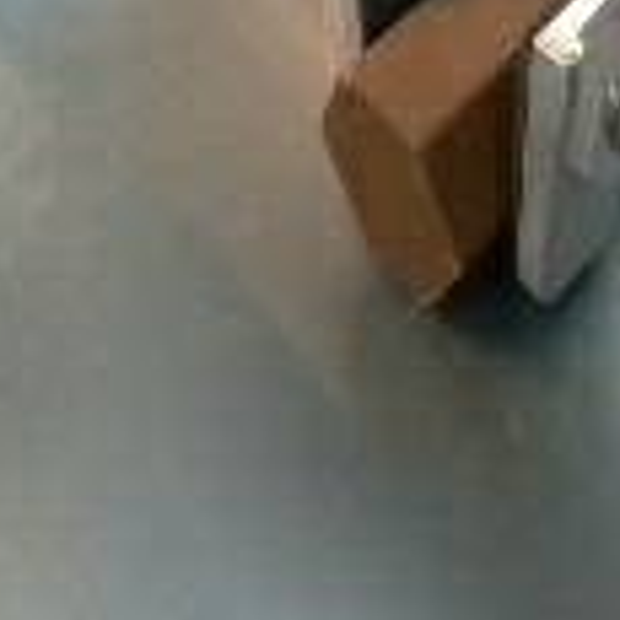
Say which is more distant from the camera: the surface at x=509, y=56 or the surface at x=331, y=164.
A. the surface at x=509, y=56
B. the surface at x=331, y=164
B
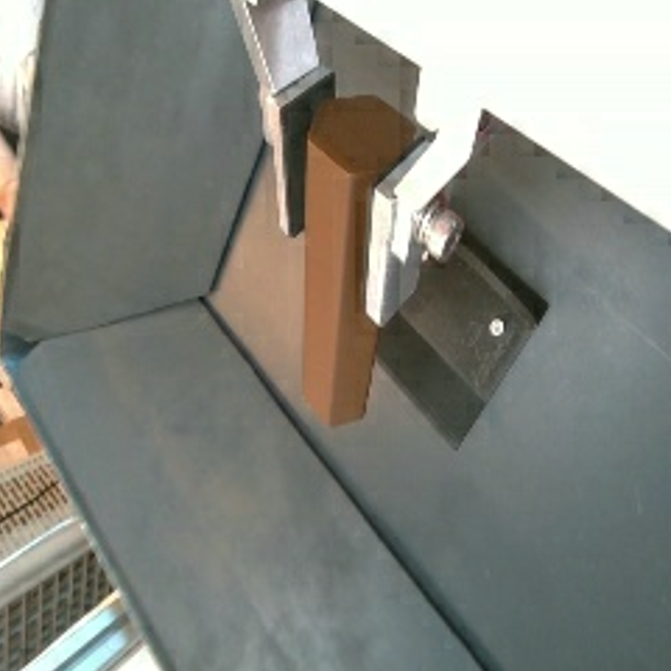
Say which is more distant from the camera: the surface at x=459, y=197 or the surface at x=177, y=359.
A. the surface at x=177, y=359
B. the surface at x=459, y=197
A
